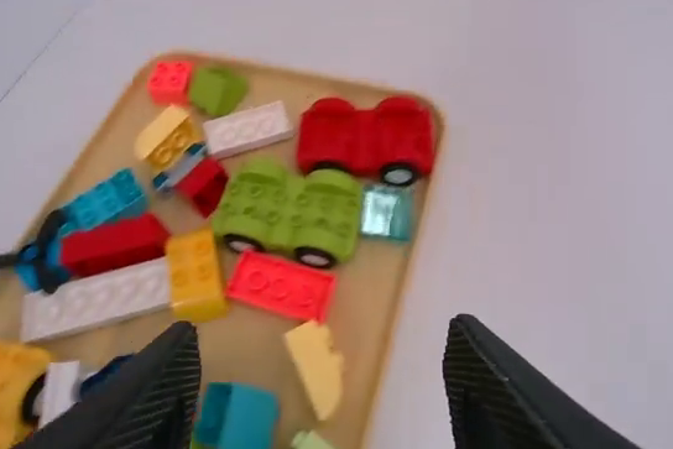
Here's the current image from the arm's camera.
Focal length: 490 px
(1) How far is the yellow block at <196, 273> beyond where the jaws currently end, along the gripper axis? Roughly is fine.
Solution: About 7 inches, forward only.
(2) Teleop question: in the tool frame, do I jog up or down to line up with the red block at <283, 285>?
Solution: In the end effector's frame, pointing straight at the red block at <283, 285> requires the gripper to move down.
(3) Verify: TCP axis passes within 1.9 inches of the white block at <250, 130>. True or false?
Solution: False.
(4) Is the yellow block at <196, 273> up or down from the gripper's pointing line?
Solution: In the end effector's frame, pointing straight at the yellow block at <196, 273> requires the gripper to move down.
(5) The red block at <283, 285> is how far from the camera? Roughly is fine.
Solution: The camera is 12 inches from the red block at <283, 285>.
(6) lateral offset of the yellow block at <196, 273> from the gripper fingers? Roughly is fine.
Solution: From here, 3 inches to the left.
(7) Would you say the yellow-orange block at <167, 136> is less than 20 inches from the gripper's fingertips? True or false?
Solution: True.
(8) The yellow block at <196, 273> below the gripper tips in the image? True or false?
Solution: False.
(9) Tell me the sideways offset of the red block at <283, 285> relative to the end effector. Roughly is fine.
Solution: It's 1 inch to the left.
